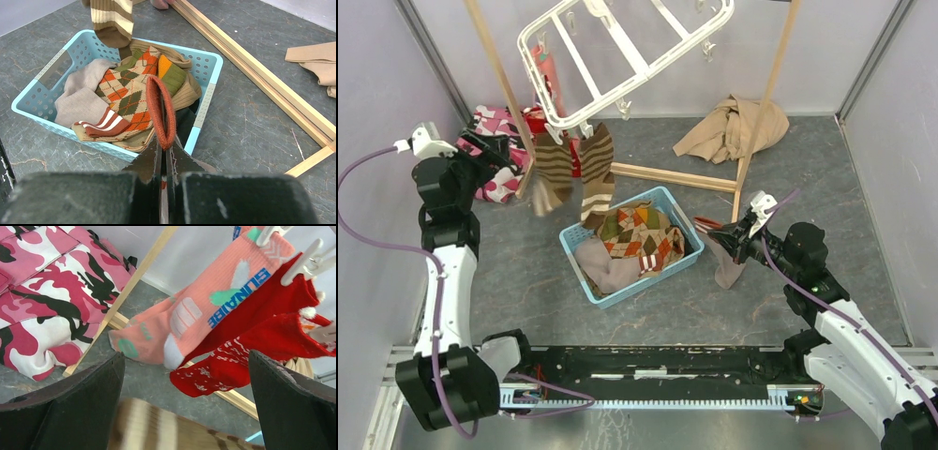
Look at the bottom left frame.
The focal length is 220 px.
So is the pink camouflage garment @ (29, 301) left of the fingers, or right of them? left
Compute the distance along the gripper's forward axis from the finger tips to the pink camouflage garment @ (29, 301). 179 mm
